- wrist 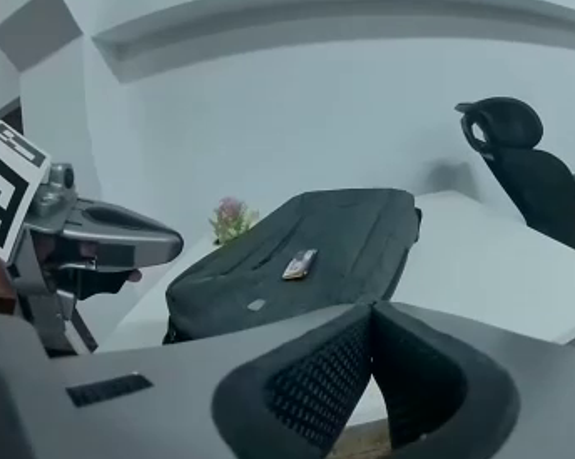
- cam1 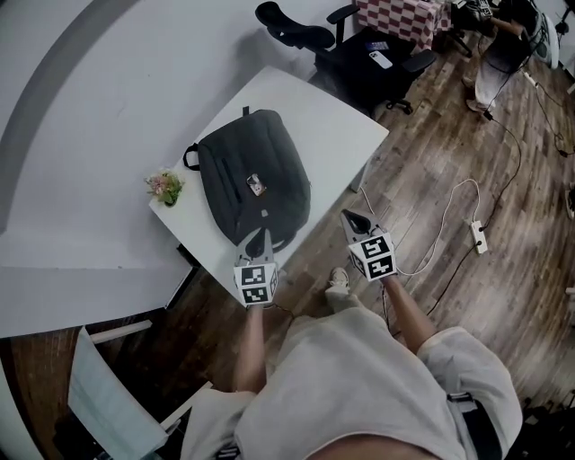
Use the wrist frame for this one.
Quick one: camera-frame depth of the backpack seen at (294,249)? Roughly 0.475 meters.
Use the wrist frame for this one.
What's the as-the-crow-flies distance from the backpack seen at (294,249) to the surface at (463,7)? My estimate is 1.127 meters.
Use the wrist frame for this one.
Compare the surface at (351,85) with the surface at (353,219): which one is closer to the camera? The surface at (353,219) is nearer.
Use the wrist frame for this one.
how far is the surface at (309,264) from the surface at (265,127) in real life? 0.629 meters
